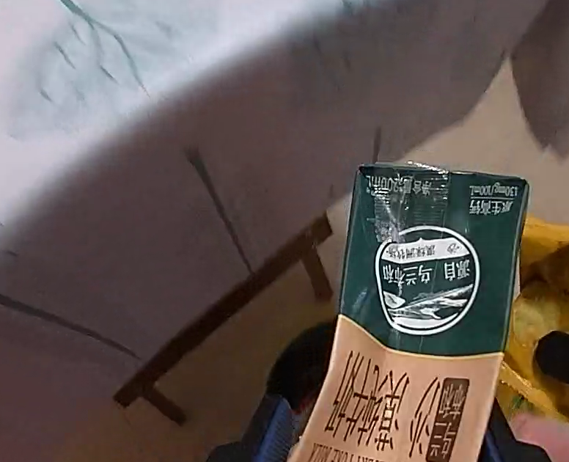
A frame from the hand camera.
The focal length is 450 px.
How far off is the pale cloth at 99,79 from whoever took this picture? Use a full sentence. From the viewpoint of this photo, the pale cloth at 99,79 is 0.153 metres away.
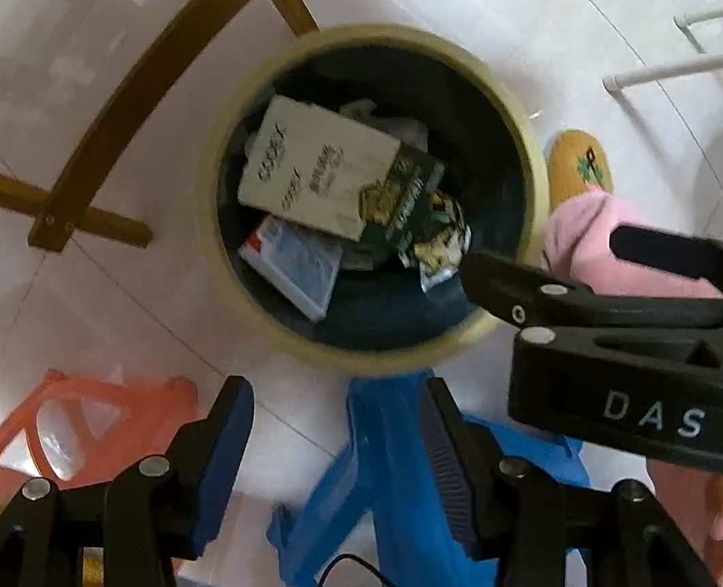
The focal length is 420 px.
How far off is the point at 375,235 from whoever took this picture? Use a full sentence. From the viewpoint of this photo, the point at 375,235 is 0.398 metres away.
